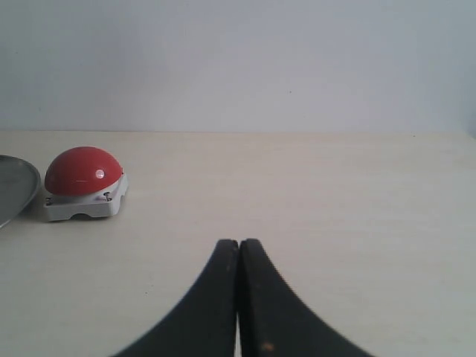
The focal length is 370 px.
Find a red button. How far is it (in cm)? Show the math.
Location: (83, 170)
Endpoints: (83, 146), (83, 195)
Apparent span = 195 - 146 = 49 px
Physical span ≈ 6.5 cm
Depth = focal length * physical span / apparent span = 370 * 6.5 / 49 = 49.1 cm
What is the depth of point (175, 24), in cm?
62.6
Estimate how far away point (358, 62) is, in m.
0.67
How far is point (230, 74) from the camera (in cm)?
67.2
